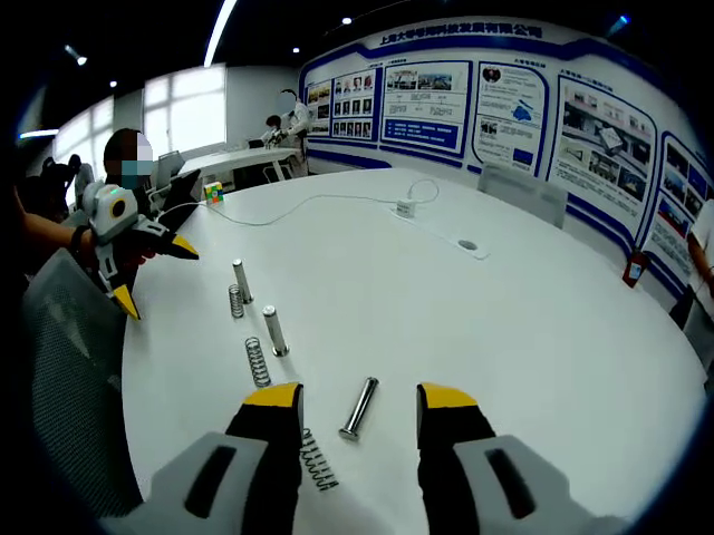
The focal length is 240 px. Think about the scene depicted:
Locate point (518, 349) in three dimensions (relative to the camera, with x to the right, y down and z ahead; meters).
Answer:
(0.184, 0.086, 0.223)

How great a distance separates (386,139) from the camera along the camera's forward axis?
2482 millimetres

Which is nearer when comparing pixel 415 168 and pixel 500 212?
pixel 500 212

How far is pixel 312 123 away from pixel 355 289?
428.7cm

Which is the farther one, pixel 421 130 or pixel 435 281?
pixel 421 130

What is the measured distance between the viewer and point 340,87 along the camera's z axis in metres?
2.636

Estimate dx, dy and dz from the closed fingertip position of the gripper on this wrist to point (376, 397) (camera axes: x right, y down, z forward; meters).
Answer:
(0.009, 0.042, 0.057)

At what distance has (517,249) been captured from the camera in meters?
0.439

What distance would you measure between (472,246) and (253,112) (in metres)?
4.480

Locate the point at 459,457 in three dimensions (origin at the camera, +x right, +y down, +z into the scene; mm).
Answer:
(29, 54, 50)

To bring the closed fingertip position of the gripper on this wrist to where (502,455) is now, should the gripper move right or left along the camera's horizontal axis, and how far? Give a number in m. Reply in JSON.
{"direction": "right", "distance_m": 0.039}

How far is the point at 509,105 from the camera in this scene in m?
1.256

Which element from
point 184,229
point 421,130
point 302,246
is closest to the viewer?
point 302,246

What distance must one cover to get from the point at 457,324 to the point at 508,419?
127 mm

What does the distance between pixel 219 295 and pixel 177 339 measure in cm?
8.6

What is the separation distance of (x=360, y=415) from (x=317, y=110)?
14.216 ft

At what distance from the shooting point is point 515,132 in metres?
1.341

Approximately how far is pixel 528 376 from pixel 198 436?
0.325 meters

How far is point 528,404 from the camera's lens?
164 mm

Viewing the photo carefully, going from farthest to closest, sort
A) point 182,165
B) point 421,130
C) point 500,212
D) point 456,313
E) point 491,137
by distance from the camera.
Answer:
1. point 182,165
2. point 421,130
3. point 491,137
4. point 500,212
5. point 456,313

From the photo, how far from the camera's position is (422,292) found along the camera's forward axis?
30.3 cm

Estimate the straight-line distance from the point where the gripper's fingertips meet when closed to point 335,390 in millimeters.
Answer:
76

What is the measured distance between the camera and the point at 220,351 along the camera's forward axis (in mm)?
204

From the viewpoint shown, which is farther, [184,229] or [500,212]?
[500,212]

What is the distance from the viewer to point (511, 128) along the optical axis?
1357mm

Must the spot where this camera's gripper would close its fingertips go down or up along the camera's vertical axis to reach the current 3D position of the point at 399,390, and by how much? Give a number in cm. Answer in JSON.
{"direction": "down", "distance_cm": 3.9}

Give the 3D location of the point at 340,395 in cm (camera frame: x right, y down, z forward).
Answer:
(-1.7, 10.2, 18.3)
